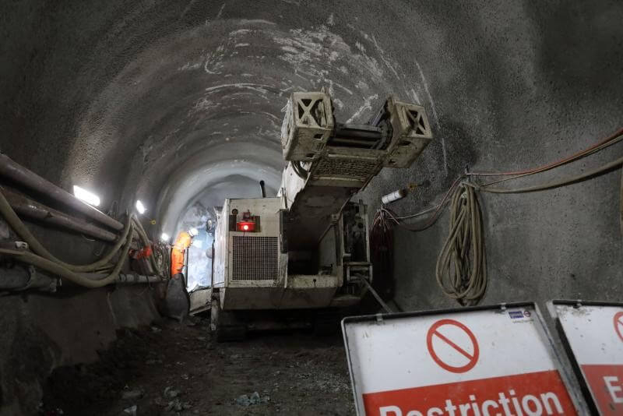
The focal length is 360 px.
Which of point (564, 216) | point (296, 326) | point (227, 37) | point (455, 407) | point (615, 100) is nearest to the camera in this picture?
point (455, 407)

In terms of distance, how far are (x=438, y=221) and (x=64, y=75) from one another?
401 centimetres

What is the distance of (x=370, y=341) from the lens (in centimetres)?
159

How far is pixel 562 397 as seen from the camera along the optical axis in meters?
1.52

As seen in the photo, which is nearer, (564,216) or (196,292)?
(564,216)

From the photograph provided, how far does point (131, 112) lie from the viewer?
14.5 ft

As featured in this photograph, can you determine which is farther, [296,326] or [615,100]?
[296,326]

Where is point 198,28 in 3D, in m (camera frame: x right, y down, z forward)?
(-1.26, -1.99, 3.98)

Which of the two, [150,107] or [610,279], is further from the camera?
[150,107]

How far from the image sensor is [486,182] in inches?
136

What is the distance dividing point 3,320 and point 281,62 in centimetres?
410

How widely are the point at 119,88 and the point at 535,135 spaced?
4052 millimetres

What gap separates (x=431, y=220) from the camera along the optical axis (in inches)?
171

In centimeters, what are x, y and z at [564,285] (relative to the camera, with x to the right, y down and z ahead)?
(185, 57, 262)

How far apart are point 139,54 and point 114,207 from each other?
247 cm

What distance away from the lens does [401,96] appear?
4387 mm

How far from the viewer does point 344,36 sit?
418 centimetres

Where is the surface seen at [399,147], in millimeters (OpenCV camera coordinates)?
(731, -499, 2969)

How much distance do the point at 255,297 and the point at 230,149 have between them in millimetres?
4575

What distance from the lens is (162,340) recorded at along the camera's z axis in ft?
18.2

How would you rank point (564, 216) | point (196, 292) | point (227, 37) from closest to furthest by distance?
point (564, 216), point (227, 37), point (196, 292)

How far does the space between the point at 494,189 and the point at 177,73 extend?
3.95 meters

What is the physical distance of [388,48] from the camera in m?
4.01
